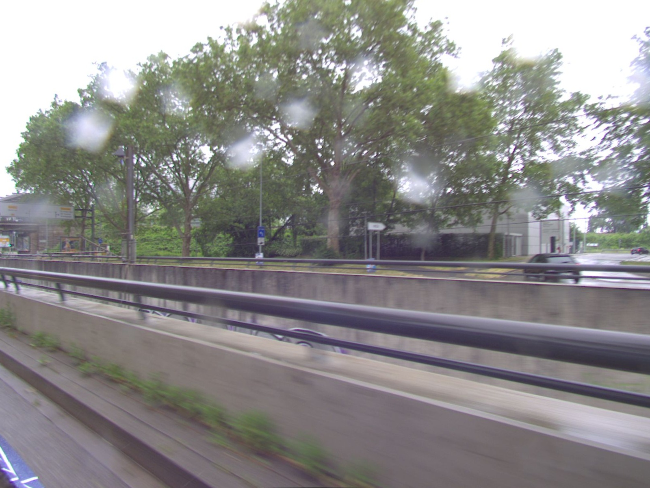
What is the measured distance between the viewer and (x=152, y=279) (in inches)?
766

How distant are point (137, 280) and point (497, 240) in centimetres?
3289

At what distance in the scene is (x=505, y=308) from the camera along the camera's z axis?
9128 millimetres

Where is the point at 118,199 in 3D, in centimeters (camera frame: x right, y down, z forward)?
(-2934, -605, 5702)

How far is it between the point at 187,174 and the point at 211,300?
104ft

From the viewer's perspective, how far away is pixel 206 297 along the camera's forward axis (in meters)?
16.6

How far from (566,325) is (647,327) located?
4.25 ft

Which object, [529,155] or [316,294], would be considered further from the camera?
[529,155]

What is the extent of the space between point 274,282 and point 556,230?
39905 millimetres

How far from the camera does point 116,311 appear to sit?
2209cm

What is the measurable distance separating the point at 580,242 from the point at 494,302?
7297cm

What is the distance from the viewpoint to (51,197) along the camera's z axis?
5768 cm

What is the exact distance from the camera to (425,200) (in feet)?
153

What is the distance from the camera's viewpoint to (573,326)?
829 centimetres

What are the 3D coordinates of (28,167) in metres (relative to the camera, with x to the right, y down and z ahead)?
(-35.48, -8.90, 47.81)

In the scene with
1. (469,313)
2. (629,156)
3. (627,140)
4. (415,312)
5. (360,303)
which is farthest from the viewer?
(627,140)

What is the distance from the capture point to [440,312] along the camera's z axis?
10.1 m

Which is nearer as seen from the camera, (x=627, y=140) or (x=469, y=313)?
(x=469, y=313)

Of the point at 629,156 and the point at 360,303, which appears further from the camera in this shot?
the point at 629,156

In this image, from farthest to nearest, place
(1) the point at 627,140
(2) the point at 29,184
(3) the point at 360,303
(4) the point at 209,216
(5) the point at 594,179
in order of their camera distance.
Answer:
1. (2) the point at 29,184
2. (4) the point at 209,216
3. (5) the point at 594,179
4. (1) the point at 627,140
5. (3) the point at 360,303

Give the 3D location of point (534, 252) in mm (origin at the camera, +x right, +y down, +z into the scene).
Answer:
(24174, 944, 47202)

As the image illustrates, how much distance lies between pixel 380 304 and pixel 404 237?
1437 inches

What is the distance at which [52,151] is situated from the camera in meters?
43.5
